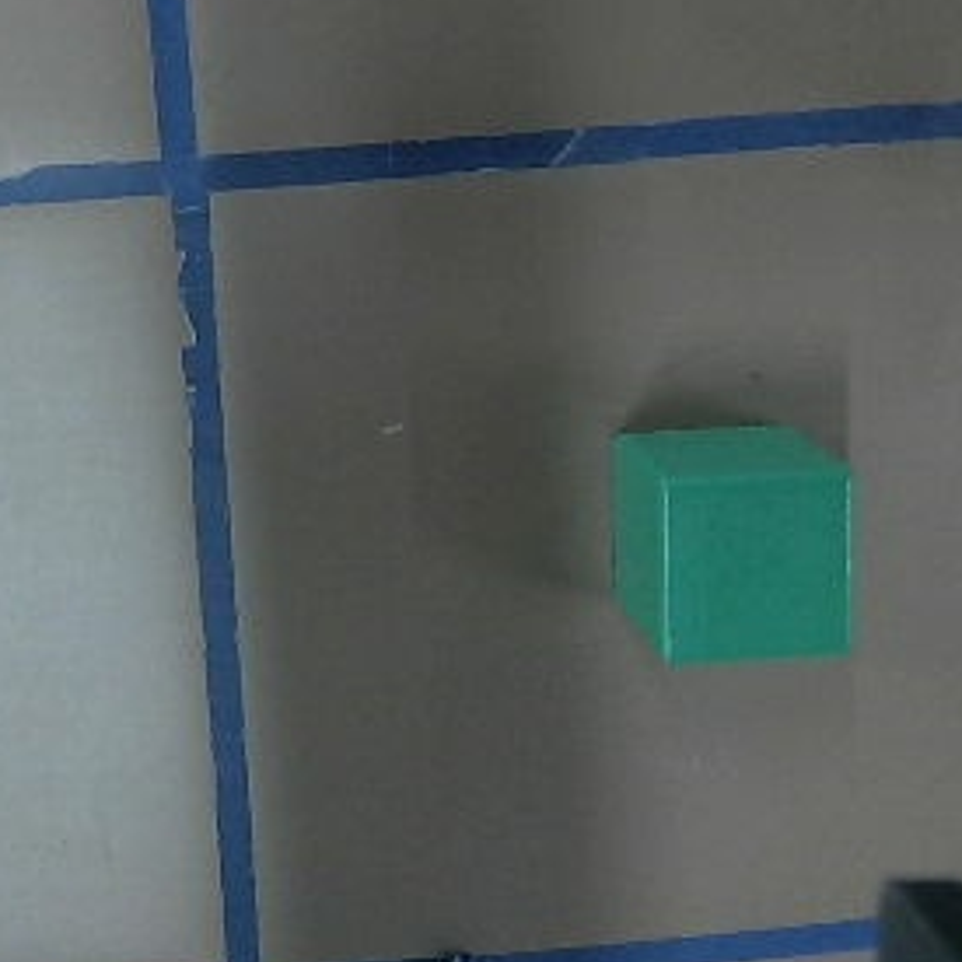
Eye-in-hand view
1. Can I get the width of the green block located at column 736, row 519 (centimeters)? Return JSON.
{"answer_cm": 6.2}
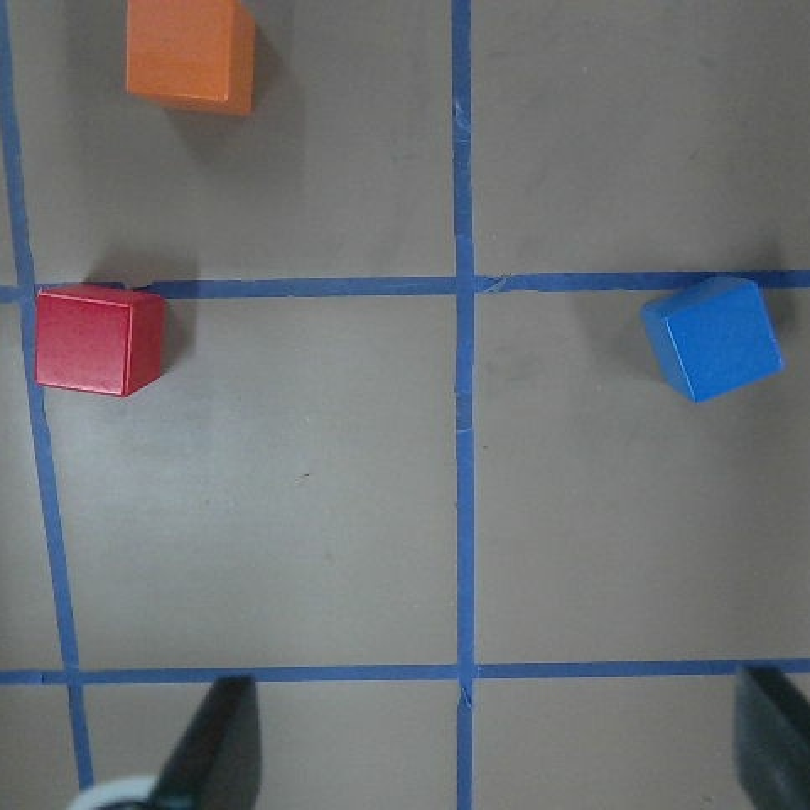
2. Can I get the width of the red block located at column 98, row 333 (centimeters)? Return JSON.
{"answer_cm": 6.2}
